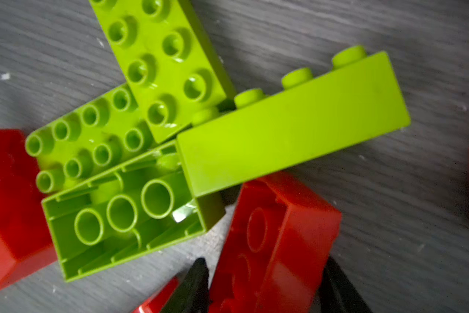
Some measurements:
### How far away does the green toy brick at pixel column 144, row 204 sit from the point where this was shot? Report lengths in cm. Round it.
9 centimetres

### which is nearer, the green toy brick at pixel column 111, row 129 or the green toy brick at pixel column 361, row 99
the green toy brick at pixel column 361, row 99

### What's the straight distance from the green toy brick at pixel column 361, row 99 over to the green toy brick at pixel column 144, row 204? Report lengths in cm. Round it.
8 centimetres

